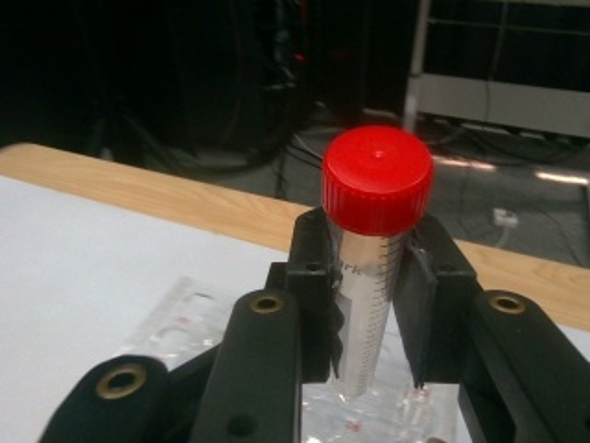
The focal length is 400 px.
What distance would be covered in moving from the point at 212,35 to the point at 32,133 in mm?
665

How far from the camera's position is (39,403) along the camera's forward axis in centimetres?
25.6

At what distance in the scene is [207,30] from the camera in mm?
1343

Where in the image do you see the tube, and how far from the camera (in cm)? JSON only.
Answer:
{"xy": [375, 229], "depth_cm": 6.4}

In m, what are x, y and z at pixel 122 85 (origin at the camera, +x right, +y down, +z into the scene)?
(-0.614, -0.486, 1.475)

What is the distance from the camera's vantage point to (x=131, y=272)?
1.131 ft

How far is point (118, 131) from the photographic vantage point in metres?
1.530

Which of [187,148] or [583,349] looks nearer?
[583,349]

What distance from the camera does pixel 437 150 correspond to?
178.6 centimetres

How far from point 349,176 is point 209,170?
1.709m

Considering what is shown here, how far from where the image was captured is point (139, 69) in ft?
4.739

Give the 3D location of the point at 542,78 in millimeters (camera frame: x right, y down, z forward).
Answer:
(1040, -600, 1596)

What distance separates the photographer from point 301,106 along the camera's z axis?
1.988 meters

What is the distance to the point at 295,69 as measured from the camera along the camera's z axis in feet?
6.396

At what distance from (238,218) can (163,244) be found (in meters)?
0.089

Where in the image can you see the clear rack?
(177, 320)

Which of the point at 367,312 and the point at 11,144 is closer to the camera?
the point at 367,312

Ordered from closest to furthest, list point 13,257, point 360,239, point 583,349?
point 360,239 < point 583,349 < point 13,257

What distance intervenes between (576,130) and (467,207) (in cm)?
46.5
